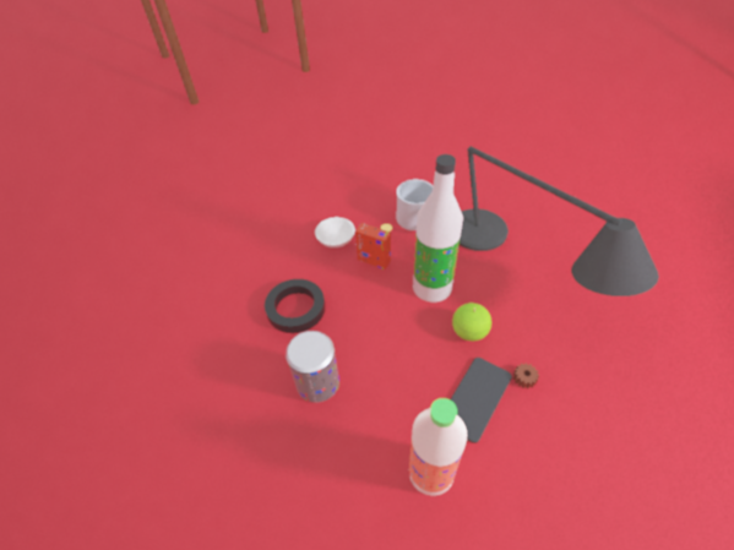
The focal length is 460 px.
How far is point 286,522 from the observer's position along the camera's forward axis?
650 mm

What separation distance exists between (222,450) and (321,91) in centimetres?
112.7

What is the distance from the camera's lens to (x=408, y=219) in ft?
3.31

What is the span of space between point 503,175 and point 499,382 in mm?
578

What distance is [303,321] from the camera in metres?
0.85

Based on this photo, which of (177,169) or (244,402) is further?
(177,169)

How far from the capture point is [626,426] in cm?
72.0

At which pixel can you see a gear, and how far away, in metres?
[526,375], 0.783 metres

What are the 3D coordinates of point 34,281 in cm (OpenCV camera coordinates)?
(-70.0, 1.3, 97.2)

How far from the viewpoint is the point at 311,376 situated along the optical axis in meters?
0.70

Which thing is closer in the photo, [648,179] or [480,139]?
[648,179]

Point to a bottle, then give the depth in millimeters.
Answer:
[438, 235], 761 millimeters

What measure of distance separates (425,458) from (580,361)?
384 millimetres

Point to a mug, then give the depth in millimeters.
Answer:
[413,195], 1053 millimeters

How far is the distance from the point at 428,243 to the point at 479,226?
10.50 inches

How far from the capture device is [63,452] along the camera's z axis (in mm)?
729

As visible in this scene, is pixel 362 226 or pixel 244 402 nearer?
pixel 244 402

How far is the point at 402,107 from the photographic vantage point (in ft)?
4.50

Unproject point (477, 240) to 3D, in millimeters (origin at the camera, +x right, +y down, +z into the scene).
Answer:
(233, -73, 974)

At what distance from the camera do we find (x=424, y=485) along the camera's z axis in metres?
0.64
